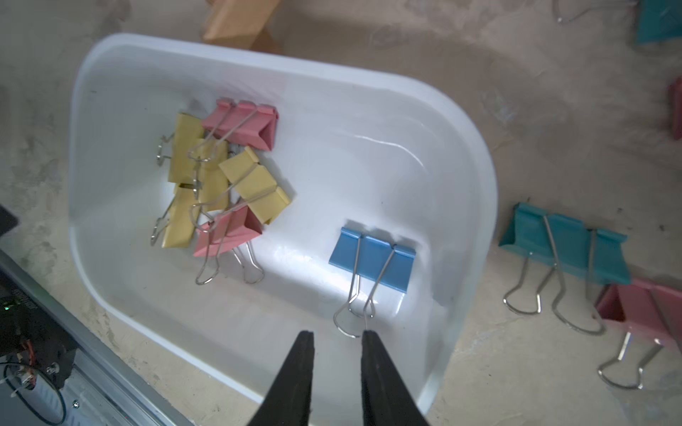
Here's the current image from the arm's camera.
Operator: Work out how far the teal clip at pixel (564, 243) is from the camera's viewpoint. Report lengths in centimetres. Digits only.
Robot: 12.6
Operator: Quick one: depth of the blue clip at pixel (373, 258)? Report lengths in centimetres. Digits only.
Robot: 16.0
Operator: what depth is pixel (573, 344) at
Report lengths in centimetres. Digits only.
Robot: 14.2
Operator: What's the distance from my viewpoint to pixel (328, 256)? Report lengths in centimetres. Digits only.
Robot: 18.0
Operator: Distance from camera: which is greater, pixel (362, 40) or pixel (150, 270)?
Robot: pixel (150, 270)
